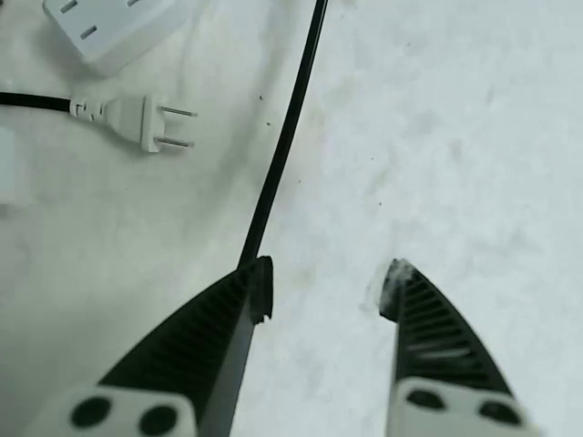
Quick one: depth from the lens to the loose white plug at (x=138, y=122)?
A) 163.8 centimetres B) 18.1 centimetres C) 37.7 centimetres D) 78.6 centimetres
B

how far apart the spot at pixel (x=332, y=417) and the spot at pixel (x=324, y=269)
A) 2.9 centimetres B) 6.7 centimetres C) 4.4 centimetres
B

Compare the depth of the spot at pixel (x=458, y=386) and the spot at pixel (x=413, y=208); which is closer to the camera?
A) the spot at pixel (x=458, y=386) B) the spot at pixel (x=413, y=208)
A

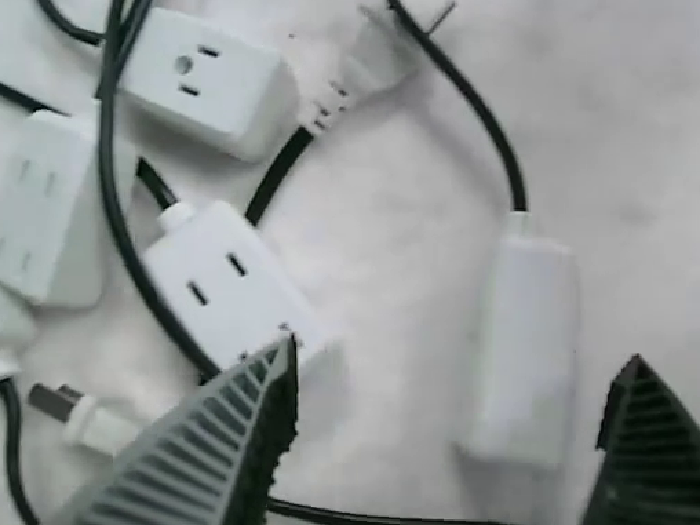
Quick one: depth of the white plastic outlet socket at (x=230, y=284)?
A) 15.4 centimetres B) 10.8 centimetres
A

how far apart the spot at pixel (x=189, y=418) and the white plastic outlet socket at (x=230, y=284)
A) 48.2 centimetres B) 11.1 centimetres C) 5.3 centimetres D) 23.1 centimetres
C

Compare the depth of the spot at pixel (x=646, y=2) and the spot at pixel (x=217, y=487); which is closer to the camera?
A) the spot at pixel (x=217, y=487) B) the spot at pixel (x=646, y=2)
A

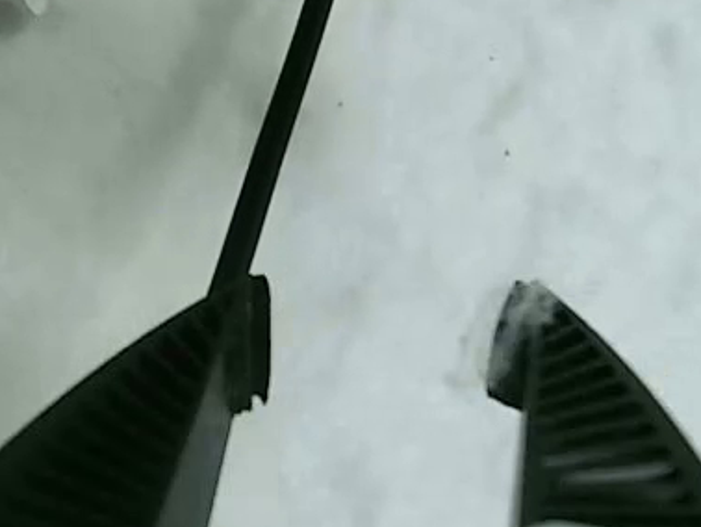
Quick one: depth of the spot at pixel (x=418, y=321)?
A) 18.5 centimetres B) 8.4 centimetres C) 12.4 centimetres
A

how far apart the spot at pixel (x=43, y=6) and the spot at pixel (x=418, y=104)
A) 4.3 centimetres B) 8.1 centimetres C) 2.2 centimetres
B

